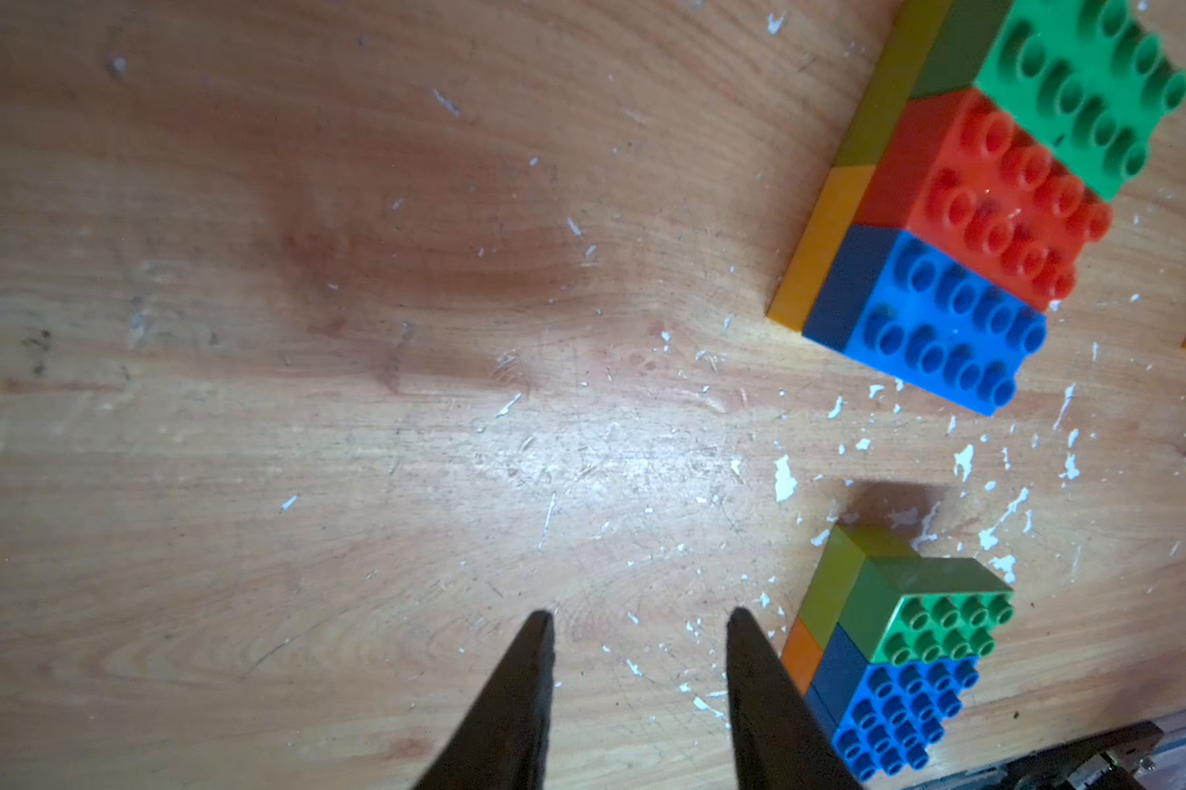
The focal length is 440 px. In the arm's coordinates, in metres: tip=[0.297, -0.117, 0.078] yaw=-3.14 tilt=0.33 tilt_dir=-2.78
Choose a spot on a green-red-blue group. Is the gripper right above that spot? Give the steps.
Green-red-blue group: pixel (985, 212)
Going straight down, the gripper lands at: (582, 476)
Gap right in the image: about 0.100 m
Gap up in the image: about 0.079 m
Image right, in the arm's axes = (cos(yaw), sin(yaw)) = (cos(-3.14), sin(-3.14)) = (-1.000, -0.002)
Image up, in the arm's axes = (-sin(yaw), cos(yaw)) = (0.002, -1.000)
Move = gap right * image right + gap up * image up = 0.100 * (-1.000, -0.002) + 0.079 * (0.002, -1.000) = (-0.100, -0.079) m
Goal = tip + move = (0.297, -0.117) + (-0.100, -0.079) = (0.197, -0.196) m
Distance to move = sqrt((-0.100)^2 + (-0.079)^2) = 0.127 m
Lined up (within 0.02 m)? 0.127 >= 0.02, so no
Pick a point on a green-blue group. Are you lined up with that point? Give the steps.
Green-blue group: pixel (909, 657)
Going straight down, the gripper lands at: (582, 476)
Gap right in the image: about 0.114 m
Gap up in the image: about -0.070 m
Image right, in the arm's axes = (cos(yaw), sin(yaw)) = (cos(-3.14), sin(-3.14)) = (-1.000, -0.002)
Image up, in the arm's axes = (-sin(yaw), cos(yaw)) = (0.002, -1.000)
Move = gap right * image right + gap up * image up = 0.114 * (-1.000, -0.002) + (-0.070) * (0.002, -1.000) = (-0.114, 0.070) m
Goal = tip + move = (0.297, -0.117) + (-0.114, 0.070) = (0.183, -0.047) m
Distance to move = sqrt((-0.114)^2 + 0.070^2) = 0.134 m
Lined up (within 0.02 m)? 0.134 >= 0.02, so no
